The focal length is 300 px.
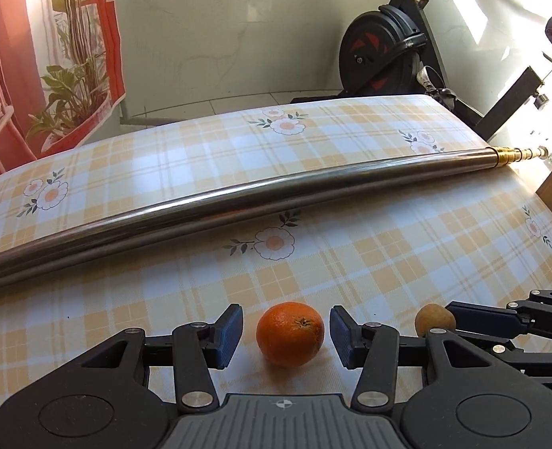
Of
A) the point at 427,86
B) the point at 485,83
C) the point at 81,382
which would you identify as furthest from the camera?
the point at 485,83

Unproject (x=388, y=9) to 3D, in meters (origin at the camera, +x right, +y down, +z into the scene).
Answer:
(0.404, -0.803, 0.833)

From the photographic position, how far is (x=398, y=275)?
20.1 cm

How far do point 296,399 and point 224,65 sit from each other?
1.320 metres

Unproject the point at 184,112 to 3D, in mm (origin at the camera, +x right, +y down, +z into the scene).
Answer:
(-395, -485, 1180)

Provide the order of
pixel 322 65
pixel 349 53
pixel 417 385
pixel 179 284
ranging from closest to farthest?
pixel 417 385 → pixel 179 284 → pixel 349 53 → pixel 322 65

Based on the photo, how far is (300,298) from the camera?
0.185 meters

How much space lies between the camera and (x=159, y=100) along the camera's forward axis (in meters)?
1.117

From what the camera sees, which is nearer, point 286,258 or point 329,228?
point 286,258

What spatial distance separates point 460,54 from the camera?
2.886 ft

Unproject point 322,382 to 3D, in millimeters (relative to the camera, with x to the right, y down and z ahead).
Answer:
(26, 89, 151)

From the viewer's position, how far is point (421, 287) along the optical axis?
0.643 feet

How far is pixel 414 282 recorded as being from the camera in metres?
0.199

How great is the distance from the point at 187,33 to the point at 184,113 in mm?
351

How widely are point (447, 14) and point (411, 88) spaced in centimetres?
45.6

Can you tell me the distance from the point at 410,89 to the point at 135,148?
0.955 m

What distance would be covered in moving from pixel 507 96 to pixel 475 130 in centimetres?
15.9

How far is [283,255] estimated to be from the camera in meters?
0.204

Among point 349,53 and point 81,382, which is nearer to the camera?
point 81,382

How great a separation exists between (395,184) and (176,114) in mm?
1140

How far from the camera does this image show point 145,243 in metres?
0.189

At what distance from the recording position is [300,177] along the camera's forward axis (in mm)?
217

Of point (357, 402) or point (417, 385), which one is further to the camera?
point (417, 385)
